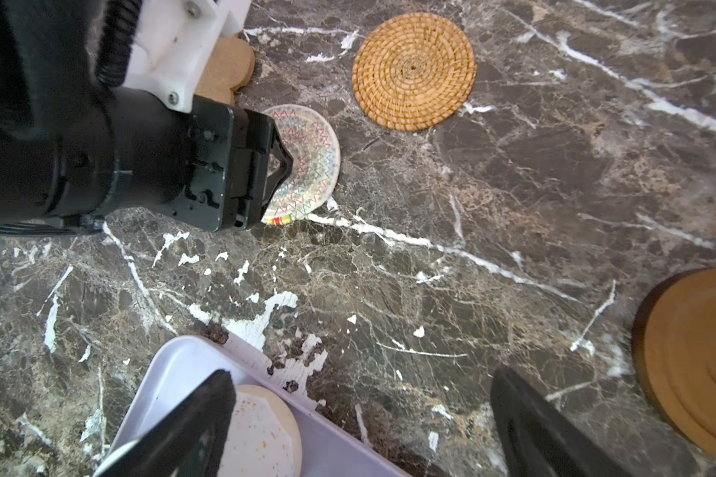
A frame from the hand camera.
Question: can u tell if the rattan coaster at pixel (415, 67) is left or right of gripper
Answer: right

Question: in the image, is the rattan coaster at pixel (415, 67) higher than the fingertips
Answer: Yes.

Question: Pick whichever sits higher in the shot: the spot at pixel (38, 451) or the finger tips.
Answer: The finger tips are higher in the shot.

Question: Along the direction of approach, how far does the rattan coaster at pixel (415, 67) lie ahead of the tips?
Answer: Roughly 22 cm.

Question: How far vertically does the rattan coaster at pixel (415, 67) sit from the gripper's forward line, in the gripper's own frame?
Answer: Estimate: 9 cm up.

